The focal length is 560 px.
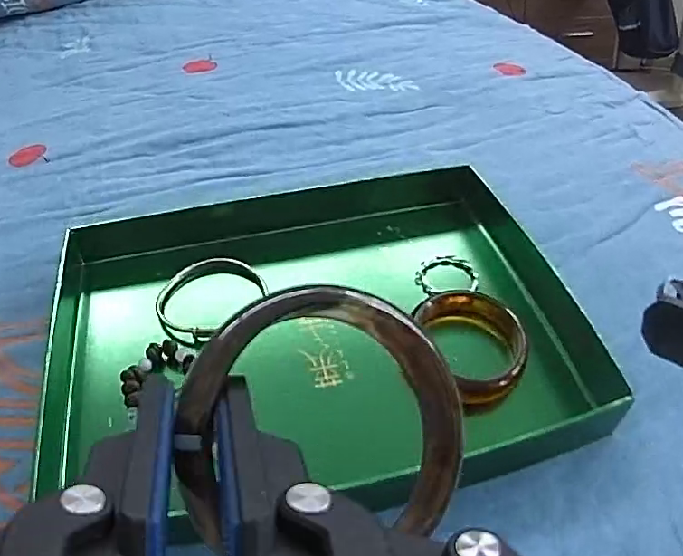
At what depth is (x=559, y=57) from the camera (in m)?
0.690

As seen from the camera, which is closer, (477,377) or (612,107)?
(477,377)

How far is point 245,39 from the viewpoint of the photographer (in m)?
0.712

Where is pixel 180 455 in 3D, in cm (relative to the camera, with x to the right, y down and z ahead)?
(-3.2, 3.8, 10.9)

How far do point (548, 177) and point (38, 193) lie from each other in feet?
1.486

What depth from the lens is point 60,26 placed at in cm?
83.0

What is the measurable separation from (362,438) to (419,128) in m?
0.337

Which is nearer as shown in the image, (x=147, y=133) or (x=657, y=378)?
(x=657, y=378)

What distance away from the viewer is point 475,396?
28.7 cm

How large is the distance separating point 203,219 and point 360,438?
187mm

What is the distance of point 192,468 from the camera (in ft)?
0.356

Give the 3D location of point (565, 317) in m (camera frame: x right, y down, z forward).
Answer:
(0.137, 0.024, 0.315)

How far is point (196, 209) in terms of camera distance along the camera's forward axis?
367mm

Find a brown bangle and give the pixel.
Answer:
(431, 396)

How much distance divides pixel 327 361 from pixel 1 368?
20.2 centimetres

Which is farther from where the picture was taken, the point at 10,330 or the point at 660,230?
the point at 660,230

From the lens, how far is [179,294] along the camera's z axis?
1.140 ft

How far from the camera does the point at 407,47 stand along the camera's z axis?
681 millimetres
